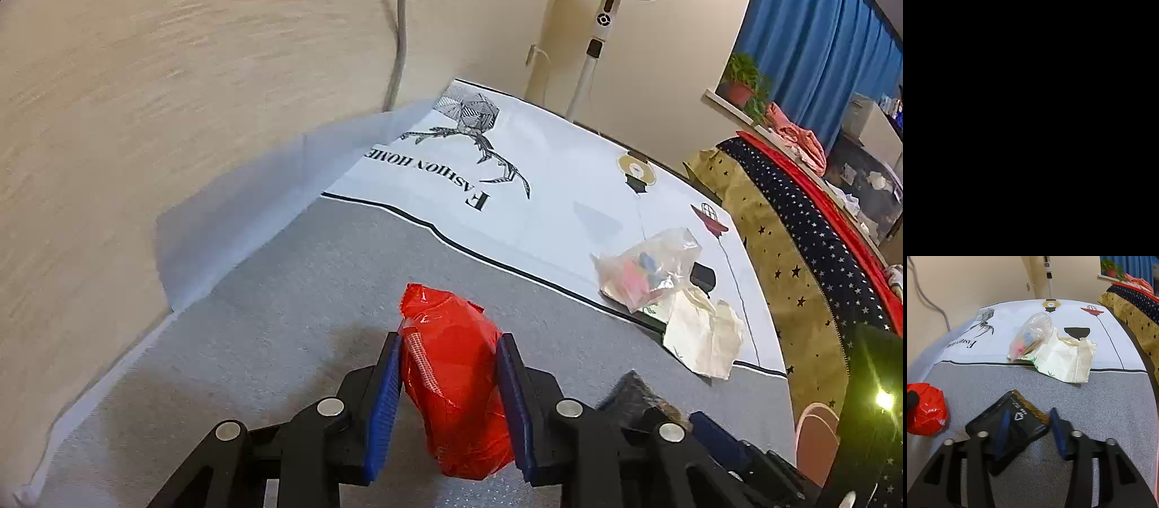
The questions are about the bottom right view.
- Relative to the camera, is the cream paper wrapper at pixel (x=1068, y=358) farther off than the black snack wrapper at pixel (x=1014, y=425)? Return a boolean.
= True
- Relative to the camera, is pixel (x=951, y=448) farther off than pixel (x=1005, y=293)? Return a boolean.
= False
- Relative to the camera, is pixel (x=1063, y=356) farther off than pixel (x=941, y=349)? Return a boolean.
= False
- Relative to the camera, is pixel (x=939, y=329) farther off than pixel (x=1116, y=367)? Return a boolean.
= True
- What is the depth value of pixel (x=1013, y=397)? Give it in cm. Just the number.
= 13.6
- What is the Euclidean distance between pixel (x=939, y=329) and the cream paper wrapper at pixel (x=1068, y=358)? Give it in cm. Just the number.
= 35.1
